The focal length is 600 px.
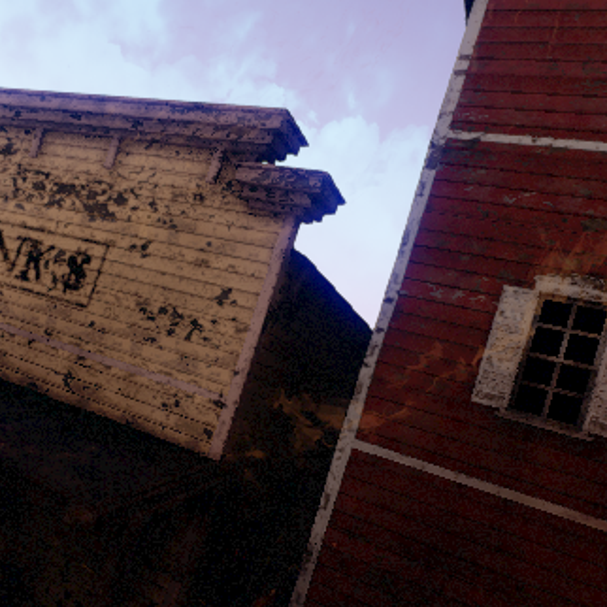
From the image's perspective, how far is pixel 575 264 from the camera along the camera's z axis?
7.05 meters

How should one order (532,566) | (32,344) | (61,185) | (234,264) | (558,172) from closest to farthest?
(532,566) → (558,172) → (234,264) → (32,344) → (61,185)

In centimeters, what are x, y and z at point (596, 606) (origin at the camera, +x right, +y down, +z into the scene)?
(286, 301, 606)

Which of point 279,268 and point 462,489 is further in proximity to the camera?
point 279,268

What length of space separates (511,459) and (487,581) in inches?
52.0

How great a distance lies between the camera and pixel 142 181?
9.18m

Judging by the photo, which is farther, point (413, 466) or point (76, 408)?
point (76, 408)

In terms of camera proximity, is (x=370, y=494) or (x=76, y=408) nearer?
(x=370, y=494)

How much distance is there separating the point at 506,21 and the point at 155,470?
697 centimetres

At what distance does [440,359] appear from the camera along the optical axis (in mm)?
7210

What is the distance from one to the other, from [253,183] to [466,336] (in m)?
3.38

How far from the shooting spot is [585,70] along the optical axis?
25.1 feet

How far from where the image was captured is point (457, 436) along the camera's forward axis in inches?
272

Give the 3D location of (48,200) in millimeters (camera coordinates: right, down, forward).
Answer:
(-4238, -1663, 9705)

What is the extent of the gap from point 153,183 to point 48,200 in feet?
6.65

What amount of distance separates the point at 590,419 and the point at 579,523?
41.9 inches

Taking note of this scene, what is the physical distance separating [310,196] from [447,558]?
4624 millimetres

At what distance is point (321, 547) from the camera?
6991mm

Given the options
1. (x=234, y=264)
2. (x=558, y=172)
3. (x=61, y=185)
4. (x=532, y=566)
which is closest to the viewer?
(x=532, y=566)

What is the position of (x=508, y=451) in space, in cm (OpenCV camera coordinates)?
(218, 164, 670)

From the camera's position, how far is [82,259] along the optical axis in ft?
30.0

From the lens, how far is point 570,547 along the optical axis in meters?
6.27

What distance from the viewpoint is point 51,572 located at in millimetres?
7847
